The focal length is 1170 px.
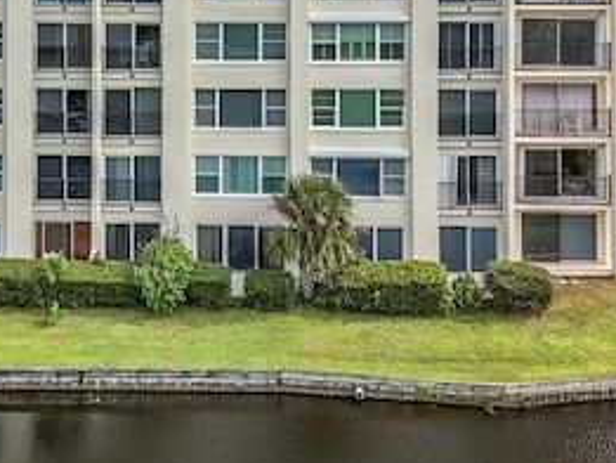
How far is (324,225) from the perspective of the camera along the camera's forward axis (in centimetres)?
3844

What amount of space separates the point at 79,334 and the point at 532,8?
20.1 metres

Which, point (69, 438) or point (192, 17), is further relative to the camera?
point (192, 17)

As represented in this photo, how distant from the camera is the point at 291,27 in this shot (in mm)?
42123

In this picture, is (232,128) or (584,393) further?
(232,128)

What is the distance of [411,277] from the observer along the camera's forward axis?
38.4 metres

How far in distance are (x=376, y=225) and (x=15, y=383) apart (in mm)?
15773

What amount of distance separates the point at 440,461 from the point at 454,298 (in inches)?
425

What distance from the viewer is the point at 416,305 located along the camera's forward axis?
38.2 meters

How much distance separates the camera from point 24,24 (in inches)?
1617

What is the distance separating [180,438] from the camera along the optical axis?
29187 mm

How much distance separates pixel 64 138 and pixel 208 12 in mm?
6909

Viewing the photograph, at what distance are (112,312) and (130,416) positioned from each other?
7.33m

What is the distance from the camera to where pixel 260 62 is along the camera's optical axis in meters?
42.4

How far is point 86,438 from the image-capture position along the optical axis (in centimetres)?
2891

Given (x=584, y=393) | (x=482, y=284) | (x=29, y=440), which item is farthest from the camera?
(x=482, y=284)

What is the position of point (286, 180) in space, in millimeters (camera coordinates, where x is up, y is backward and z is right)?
(1750, -40473, -750)

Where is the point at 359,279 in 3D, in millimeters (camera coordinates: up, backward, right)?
(-1556, -38380, 1635)

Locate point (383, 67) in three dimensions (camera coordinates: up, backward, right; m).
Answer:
(5.90, -42.62, 2.67)

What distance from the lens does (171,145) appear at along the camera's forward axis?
137ft

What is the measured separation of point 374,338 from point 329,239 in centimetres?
397

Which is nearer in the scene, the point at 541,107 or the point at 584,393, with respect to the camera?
the point at 584,393

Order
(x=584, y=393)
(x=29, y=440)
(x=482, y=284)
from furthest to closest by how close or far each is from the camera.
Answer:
(x=482, y=284) > (x=584, y=393) > (x=29, y=440)
